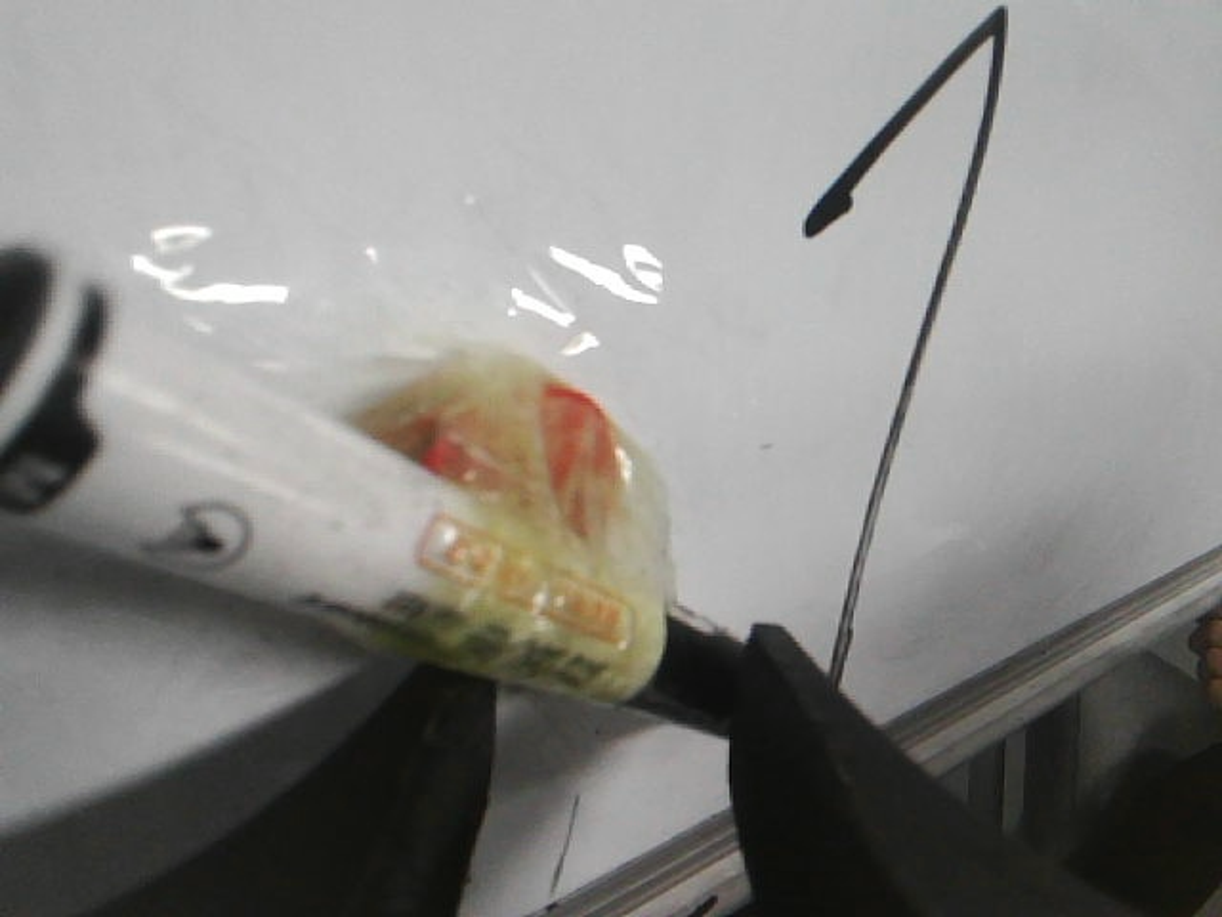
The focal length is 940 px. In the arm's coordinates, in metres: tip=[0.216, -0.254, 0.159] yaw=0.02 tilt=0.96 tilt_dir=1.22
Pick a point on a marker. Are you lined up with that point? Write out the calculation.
Marker: at (344, 524)
Spot straight below the gripper: (608, 688)
Offset right in the picture ~ -0.043 m
Offset up in the picture ~ 0.000 m
Picture right, in the arm's axes = (cos(yaw), sin(yaw)) = (cos(0.02), sin(0.02)) = (1.000, 0.020)
Picture up, in the arm's axes = (-sin(yaw), cos(yaw)) = (-0.020, 1.000)
Move = offset right * picture right + offset up * picture up = -0.043 * (1.000, 0.020) + 0.000 * (-0.020, 1.000) = (-0.043, -0.001) m
New position = tip + move = (0.216, -0.254) + (-0.043, -0.001) = (0.173, -0.255) m
Length of the move = sqrt((-0.043)**2 + (-0.001)**2) = 0.043 m
Lined up (within 0.02 m)? 0.043 >= 0.02, so no
